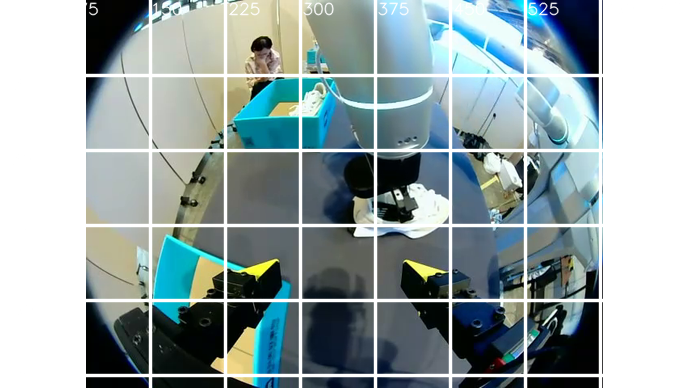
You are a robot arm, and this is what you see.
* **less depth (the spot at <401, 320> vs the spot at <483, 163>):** the spot at <401, 320>
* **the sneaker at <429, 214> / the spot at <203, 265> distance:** 22.3 inches
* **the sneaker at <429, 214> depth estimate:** 14.6 inches
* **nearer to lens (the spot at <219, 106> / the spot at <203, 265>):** the spot at <203, 265>
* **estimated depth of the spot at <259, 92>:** 51.8 inches
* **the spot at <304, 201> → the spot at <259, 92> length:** 61.3 inches
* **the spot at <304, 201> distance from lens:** 17.9 inches
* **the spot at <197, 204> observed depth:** 49.6 inches
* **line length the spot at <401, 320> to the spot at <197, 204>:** 74.1 inches
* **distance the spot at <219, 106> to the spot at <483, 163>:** 144.3 inches
